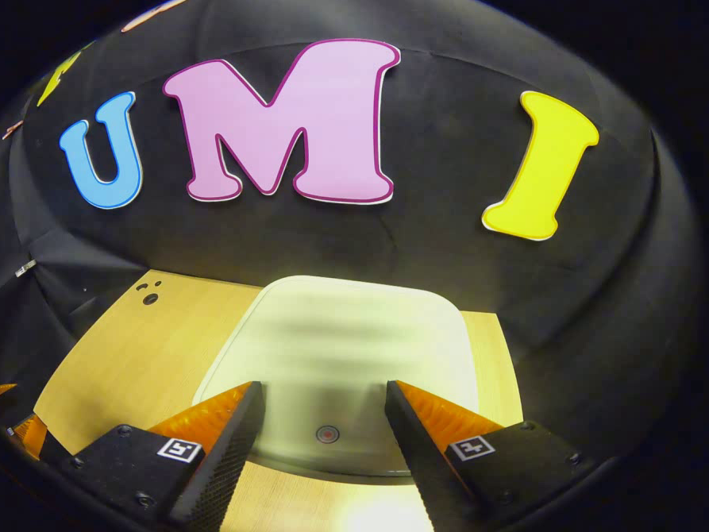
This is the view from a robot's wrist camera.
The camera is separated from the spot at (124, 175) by 31.3 centimetres.
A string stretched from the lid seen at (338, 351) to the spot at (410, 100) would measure 32.5 centimetres.
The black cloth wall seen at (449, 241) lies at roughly 40.6 centimetres from the camera.
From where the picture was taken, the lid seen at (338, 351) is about 19.2 centimetres away.
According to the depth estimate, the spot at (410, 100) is 24.7 centimetres from the camera.
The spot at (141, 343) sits 42.6 centimetres from the camera.
